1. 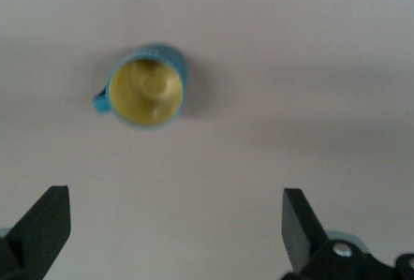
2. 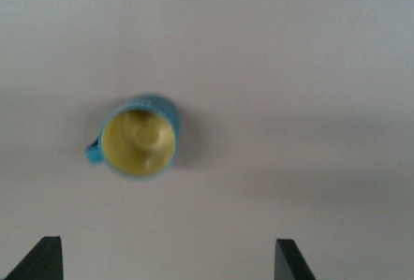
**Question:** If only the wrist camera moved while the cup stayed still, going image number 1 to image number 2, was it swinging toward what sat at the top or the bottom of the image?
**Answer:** The top.

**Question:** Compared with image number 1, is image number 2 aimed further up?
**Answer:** Yes.

